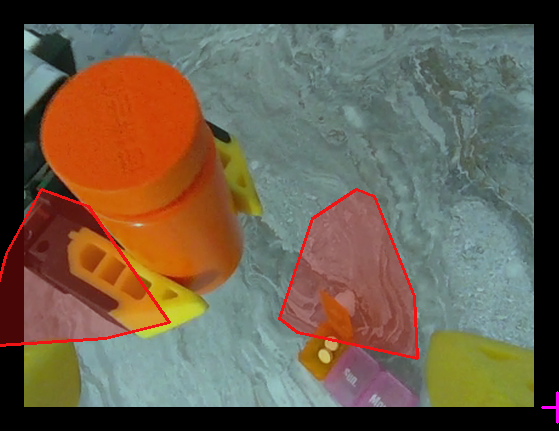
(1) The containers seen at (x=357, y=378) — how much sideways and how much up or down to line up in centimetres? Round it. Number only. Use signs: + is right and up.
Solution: [8, -20]
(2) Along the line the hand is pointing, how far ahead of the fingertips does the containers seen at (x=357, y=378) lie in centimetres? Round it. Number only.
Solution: 17
